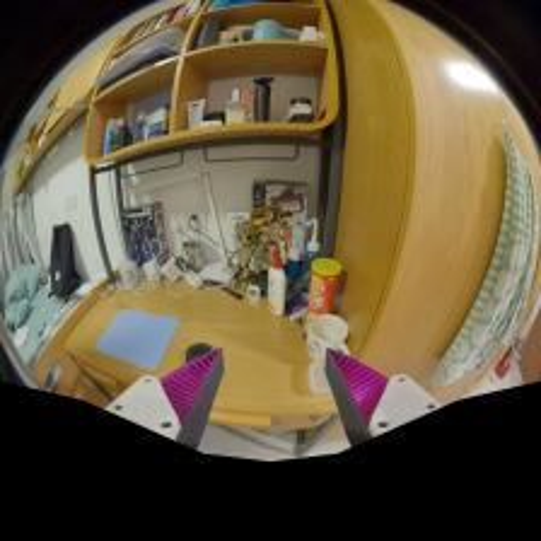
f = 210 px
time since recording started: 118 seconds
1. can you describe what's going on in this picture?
a gripper with two magenta-lined fingers is reaching toward a cluttered wooden desk. bottles, cables and other small items sit along the back of the desk, with wooden shelving above it. there's a tall wooden panel to the right and some bluish fabric off to the left.
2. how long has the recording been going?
it's been going for 118 seconds.
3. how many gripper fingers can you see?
there are two gripper fingers.
4. dist the wooden counter at (230, 339) to the light blue sheet at (138, 336)?
11.4 inches
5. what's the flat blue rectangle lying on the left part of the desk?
a light blue sheet or mat
